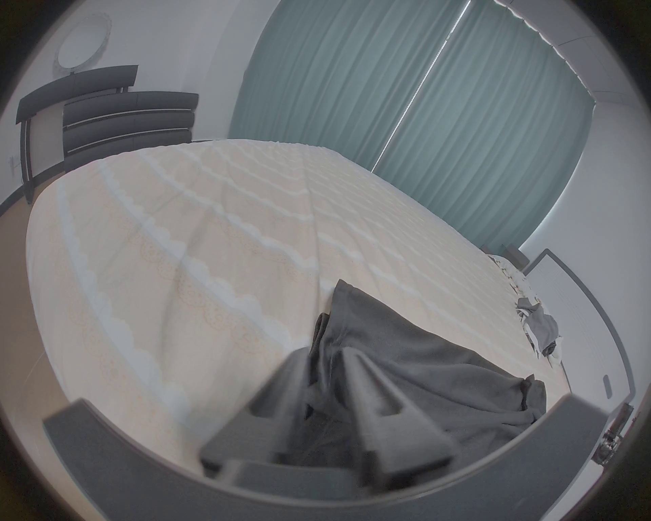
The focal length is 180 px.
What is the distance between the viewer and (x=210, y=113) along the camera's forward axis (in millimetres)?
1250

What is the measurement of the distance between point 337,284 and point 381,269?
0.10 metres

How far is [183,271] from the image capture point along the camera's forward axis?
118 millimetres

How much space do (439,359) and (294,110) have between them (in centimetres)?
195.5

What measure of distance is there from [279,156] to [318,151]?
0.49 m

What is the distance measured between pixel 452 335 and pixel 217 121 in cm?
240.2

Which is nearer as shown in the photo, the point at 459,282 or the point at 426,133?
the point at 459,282

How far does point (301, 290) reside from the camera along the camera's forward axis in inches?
6.24

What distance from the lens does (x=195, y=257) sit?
0.13 m

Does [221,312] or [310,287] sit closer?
[221,312]

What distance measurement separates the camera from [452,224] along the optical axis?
1.40 meters

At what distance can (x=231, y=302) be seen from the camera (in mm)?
122

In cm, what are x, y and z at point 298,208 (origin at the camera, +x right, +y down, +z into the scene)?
(-4.1, -8.2, 27.2)

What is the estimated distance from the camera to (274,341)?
116 millimetres

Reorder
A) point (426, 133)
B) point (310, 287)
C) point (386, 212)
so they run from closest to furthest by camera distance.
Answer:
point (310, 287), point (386, 212), point (426, 133)

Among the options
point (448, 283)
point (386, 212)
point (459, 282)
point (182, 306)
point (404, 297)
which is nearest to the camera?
point (182, 306)

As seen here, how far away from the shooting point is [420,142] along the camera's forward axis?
116.2cm

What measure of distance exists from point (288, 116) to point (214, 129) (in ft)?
2.83

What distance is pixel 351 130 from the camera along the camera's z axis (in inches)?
51.08

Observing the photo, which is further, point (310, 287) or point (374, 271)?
point (374, 271)

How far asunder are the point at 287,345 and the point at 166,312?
88 mm

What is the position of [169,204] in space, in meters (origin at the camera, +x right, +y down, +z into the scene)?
(-0.179, -0.066, 0.159)

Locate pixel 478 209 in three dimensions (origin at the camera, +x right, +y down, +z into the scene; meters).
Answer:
(1.411, -0.470, 1.245)
